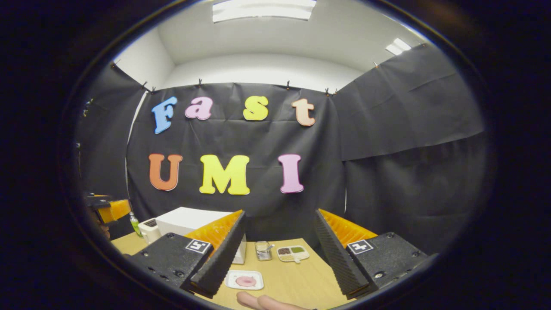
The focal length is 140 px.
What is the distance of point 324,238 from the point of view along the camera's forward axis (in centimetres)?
10.0

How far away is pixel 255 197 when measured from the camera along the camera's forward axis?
916 millimetres

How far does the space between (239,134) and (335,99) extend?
0.95 m

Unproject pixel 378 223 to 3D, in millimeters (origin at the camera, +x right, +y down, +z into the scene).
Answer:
(680, 493, 624)

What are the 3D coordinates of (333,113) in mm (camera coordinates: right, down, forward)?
(524, -456, 1132)

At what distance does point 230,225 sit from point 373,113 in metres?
1.02

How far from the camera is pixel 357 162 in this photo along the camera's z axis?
0.91 metres

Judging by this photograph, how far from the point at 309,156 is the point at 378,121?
59.0 cm

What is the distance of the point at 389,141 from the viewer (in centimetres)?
61.8

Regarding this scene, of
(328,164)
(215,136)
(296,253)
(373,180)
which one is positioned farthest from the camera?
(328,164)

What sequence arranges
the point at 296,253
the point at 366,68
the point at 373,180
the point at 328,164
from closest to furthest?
the point at 296,253
the point at 373,180
the point at 328,164
the point at 366,68

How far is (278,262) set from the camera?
1.671ft

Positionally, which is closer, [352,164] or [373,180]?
[373,180]

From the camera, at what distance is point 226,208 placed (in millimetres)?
867

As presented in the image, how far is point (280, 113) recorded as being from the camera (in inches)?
41.54

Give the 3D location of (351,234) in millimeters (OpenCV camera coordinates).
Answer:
(61, 71, 83)

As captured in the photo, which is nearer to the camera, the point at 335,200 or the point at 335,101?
the point at 335,200

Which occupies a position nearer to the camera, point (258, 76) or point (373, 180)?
point (373, 180)

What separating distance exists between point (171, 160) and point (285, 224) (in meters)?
1.01

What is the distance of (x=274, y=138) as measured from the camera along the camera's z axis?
3.326 ft

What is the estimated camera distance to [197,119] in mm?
904

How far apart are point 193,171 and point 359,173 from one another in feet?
3.94

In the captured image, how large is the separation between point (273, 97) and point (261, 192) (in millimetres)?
869
